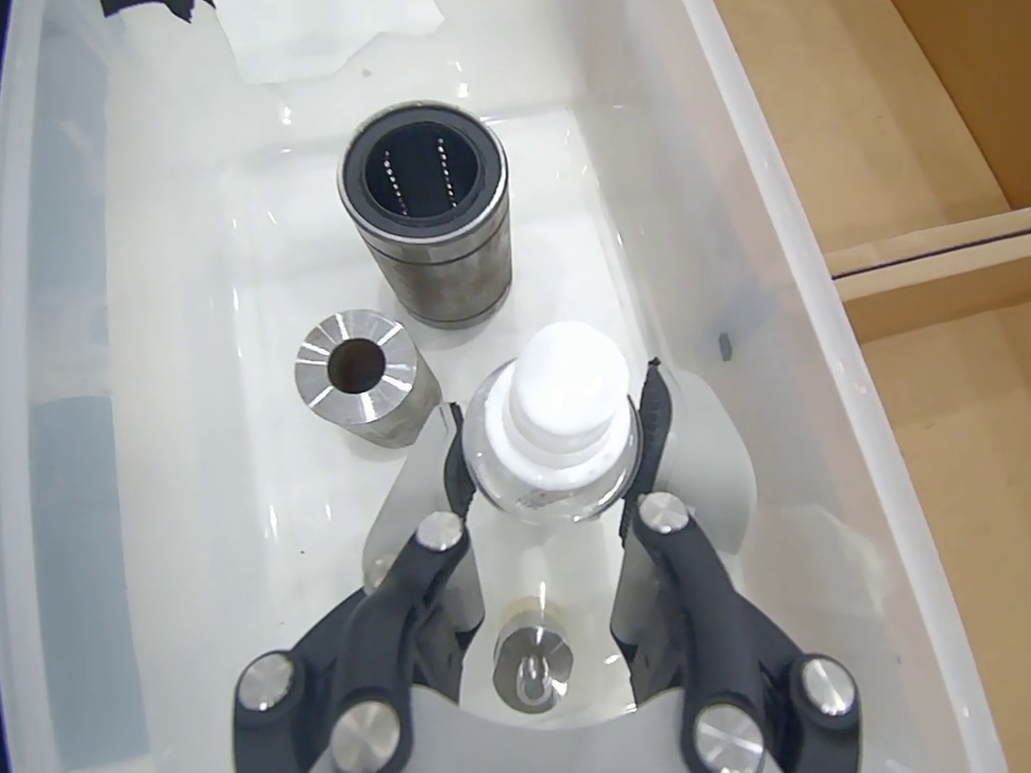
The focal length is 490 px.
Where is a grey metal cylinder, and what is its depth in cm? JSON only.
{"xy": [425, 174], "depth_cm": 15.8}
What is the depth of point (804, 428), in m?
0.127
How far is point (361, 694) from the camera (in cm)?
6.2
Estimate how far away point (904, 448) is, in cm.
20.9
